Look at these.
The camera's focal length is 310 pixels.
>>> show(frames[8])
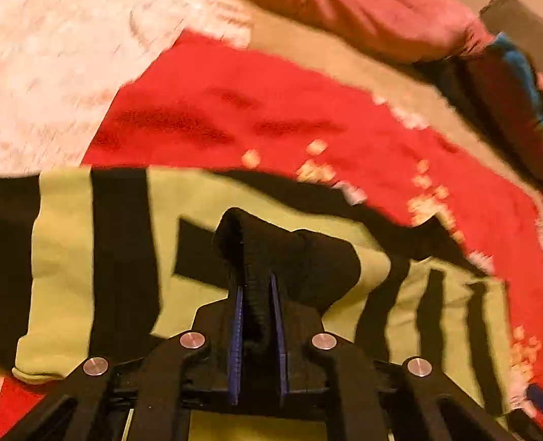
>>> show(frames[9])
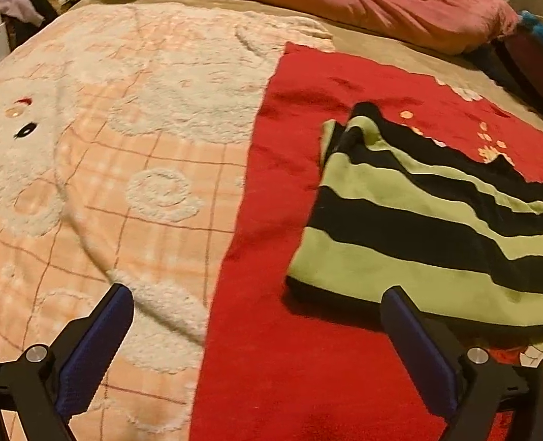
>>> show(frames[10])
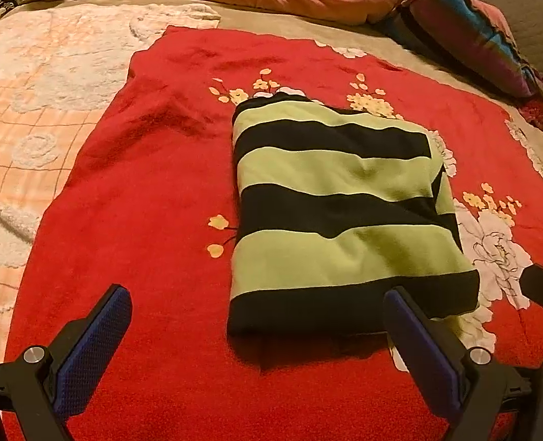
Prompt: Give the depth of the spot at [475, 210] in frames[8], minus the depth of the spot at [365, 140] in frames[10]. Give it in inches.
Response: 5.6 inches

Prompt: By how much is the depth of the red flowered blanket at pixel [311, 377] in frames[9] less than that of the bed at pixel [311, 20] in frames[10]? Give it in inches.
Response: 21.6 inches

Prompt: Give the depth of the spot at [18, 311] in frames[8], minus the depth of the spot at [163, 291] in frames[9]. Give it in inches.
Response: -3.2 inches

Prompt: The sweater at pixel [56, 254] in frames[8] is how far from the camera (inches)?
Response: About 6.4 inches

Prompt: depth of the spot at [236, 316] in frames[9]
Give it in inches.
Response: About 8.0 inches

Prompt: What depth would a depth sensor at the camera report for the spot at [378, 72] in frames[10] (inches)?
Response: About 21.1 inches

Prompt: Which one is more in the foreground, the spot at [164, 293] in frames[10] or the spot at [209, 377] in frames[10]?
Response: The spot at [209, 377] in frames[10]

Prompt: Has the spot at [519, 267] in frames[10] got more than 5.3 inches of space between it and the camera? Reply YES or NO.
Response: YES

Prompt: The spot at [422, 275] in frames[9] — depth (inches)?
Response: About 8.6 inches

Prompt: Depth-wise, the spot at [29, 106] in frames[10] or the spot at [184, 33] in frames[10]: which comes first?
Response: The spot at [29, 106] in frames[10]

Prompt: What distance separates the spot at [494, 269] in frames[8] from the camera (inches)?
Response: About 14.4 inches

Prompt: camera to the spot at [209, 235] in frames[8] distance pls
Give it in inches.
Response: About 8.6 inches

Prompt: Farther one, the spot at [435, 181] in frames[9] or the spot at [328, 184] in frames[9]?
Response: The spot at [435, 181] in frames[9]

